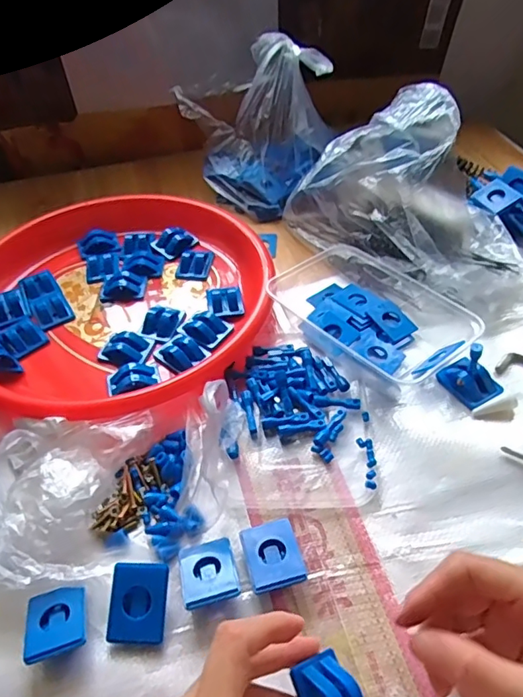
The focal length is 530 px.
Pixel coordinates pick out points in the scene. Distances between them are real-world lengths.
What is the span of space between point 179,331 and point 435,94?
0.33m

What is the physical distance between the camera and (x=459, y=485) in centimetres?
37.5

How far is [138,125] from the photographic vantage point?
0.74 metres

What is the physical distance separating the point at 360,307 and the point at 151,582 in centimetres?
29.4

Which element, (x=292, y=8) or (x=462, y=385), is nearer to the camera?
(x=462, y=385)

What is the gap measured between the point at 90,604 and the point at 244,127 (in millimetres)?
512

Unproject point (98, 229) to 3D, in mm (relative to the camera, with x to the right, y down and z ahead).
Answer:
(-183, -135, 598)

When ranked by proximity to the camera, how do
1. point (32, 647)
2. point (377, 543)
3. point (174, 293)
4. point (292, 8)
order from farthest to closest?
point (292, 8) → point (174, 293) → point (377, 543) → point (32, 647)

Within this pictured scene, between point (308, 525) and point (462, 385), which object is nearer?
point (308, 525)

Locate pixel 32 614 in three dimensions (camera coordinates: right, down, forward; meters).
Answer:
(-0.139, 0.162, 0.322)

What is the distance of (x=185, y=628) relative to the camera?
1.062 feet

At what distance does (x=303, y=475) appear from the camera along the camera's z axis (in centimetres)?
38.9

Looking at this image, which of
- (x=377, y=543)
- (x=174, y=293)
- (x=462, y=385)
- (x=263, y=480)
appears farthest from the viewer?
(x=174, y=293)

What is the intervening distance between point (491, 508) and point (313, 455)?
12.7 cm

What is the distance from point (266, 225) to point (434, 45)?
0.38 metres

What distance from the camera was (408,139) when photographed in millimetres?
511

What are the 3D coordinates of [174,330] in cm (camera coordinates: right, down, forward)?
(-8.1, -1.6, 49.6)

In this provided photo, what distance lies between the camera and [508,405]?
41.0 cm

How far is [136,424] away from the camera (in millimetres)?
397

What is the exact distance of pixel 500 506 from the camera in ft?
1.20

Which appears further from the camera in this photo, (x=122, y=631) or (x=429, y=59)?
(x=429, y=59)

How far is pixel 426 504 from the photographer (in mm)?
369

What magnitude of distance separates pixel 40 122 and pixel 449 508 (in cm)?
68.9
